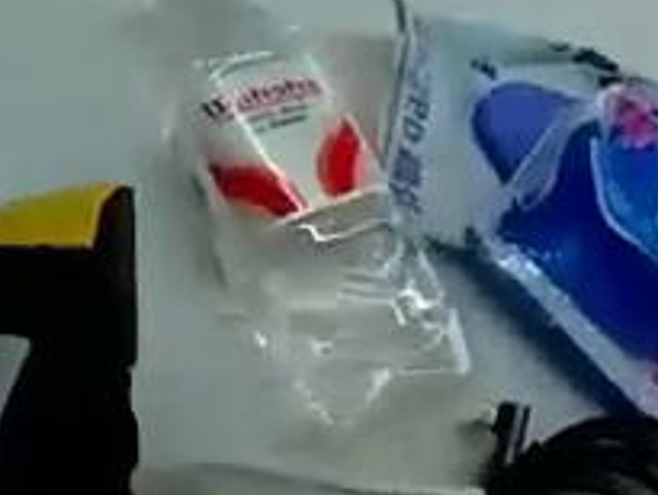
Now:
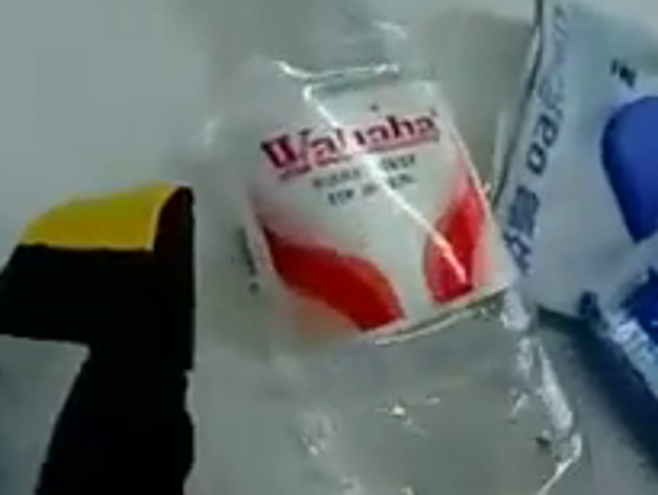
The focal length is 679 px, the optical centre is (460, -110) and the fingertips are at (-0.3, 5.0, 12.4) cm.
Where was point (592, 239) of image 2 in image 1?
[469, 189]
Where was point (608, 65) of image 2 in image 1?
[468, 63]
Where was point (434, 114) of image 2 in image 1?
[318, 80]
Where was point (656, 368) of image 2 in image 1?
[537, 281]
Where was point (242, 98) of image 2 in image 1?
[186, 81]
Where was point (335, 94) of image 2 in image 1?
[242, 68]
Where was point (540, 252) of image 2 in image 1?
[428, 200]
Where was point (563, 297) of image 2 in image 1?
[450, 232]
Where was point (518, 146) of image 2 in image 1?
[395, 120]
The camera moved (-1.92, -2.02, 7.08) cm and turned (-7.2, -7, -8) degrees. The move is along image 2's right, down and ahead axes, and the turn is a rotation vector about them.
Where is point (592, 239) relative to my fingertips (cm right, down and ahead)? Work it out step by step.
Same point in image 1: (469, 189)
Lens distortion: too large to triangulate
Depth ~ 18.2 cm
Right of the camera ~ 4.0 cm
Down from the camera ~ 10.5 cm
From the fingertips = (right, down, depth) - fingertips = (4.0, 10.5, 18.2) - (-0.3, 5.0, 12.4) = (4.3, 5.5, 5.8) cm
Between the fingers? no
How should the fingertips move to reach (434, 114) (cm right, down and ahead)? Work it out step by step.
Same point in image 1: (318, 80)
Lens distortion: small
Without the rotation = (318, 80) rotated by (7.2, 7, 8) degrees = (387, -27)
Parallax in y = -27 - 114 = -141 px
Pixels from centre = -27 - (-110) = 83 px
Depth = (focal length * move down - pixels from centre * move ahead) / parallax = (679 * (-2.02) - 83 * 7.08) / (-141) = (-1371.58 - 587.64) / (-141) = -1959.22 / (-141) = 13.9 cm
Right of the camera ~ -0.5 cm
Down from the camera ~ 4.8 cm
From the fingertips = (right, down, depth) - fingertips = (-0.5, 4.8, 13.9) - (-0.3, 5.0, 12.4) = (-0.2, -0.2, 1.5) cm
Between the fingers? maybe
